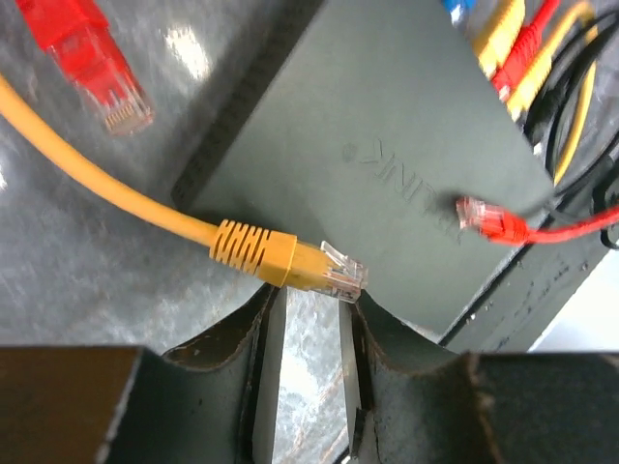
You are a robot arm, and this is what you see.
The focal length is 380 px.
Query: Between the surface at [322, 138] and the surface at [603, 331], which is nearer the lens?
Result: the surface at [322, 138]
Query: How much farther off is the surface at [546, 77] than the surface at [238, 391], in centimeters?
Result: 14.7cm
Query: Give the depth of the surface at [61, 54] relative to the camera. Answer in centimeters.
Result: 9.2cm
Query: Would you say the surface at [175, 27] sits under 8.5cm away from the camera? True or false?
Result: false
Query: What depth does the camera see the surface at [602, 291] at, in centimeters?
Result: 38.9cm
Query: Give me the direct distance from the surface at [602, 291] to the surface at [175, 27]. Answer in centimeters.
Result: 45.5cm
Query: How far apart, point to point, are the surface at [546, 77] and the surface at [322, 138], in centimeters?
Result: 16.5cm
